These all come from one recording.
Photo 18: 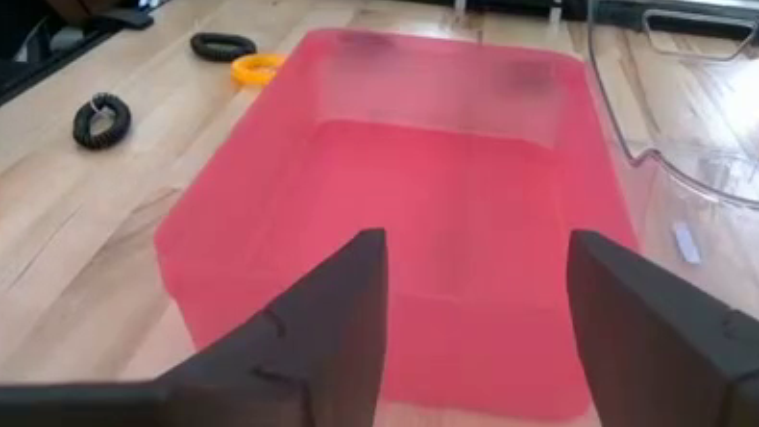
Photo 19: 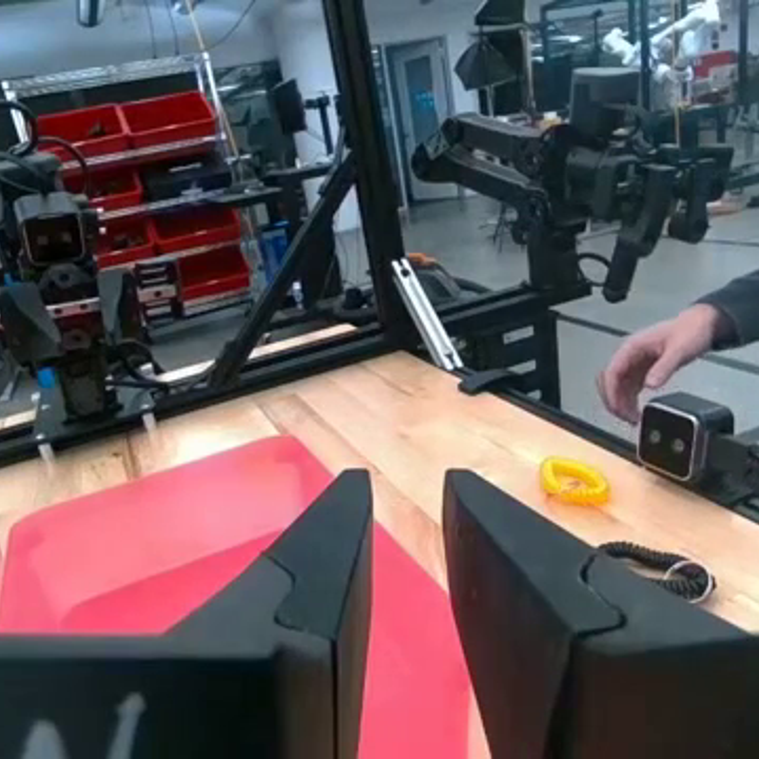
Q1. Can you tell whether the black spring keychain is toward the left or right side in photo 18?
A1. Left

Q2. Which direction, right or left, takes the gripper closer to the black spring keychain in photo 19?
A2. Right

